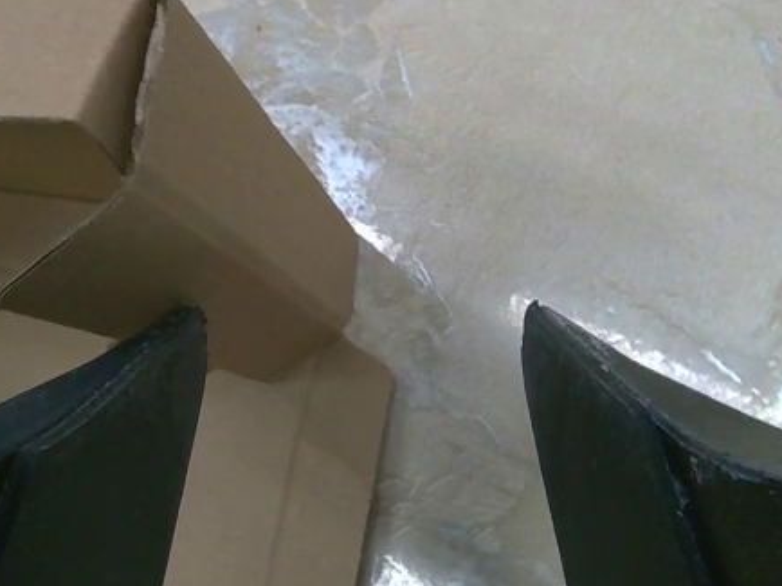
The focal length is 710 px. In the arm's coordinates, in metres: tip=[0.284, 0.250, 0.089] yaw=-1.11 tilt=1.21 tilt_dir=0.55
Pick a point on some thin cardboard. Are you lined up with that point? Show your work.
Thin cardboard: pixel (36, 100)
Going straight down, the gripper lands at: (418, 368)
Gap right in the image ≈ -0.032 m
Gap up in the image ≈ 0.021 m
Image right, in the arm's axes = (cos(yaw), sin(yaw)) = (cos(-1.11), sin(-1.11)) = (0.445, -0.896)
Image up, in the arm's axes = (-sin(yaw), cos(yaw)) = (0.896, 0.445)
Move = gap right × image right + gap up × image up = -0.032 × (0.445, -0.896) + 0.021 × (0.896, 0.445) = (0.005, 0.038) m
Goal = tip + move = (0.284, 0.250) + (0.005, 0.038) = (0.289, 0.288) m
Distance to move = √(0.005² + 0.038²) = 0.038 m
Lined up (within 0.02 m)? 0.038 ≥ 0.02, so no
